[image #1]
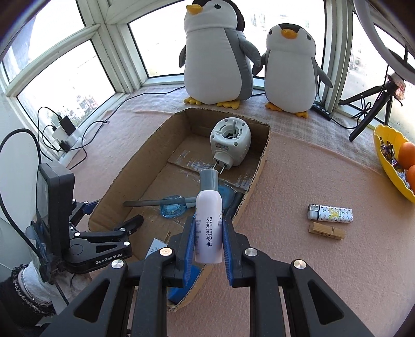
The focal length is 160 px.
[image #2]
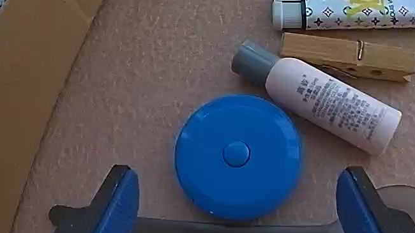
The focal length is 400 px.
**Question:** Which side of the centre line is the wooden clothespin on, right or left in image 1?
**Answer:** right

